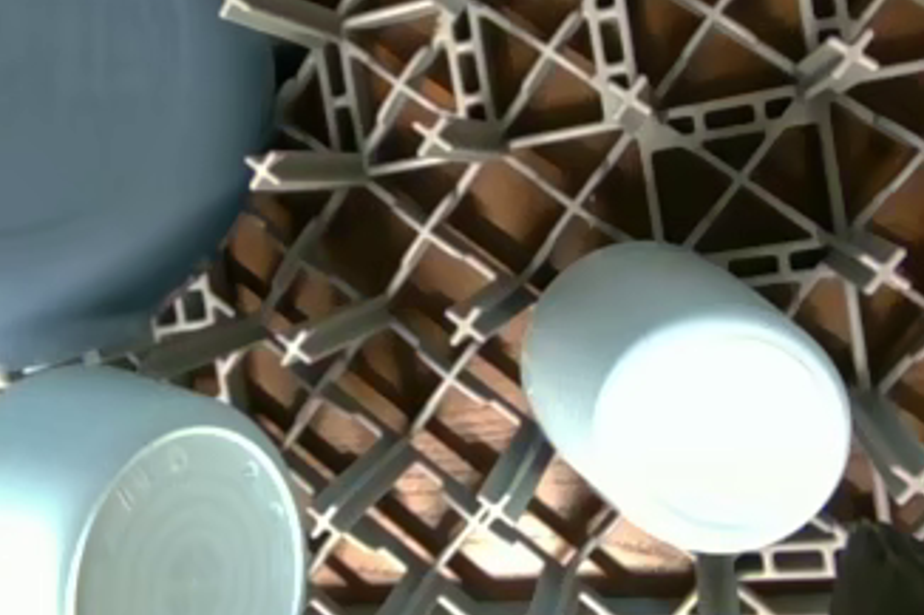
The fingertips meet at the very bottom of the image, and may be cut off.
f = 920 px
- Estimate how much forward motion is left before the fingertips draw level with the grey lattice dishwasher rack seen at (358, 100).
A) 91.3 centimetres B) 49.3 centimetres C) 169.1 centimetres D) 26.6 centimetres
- D)
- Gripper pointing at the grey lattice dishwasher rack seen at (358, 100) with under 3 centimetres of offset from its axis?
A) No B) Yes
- B)
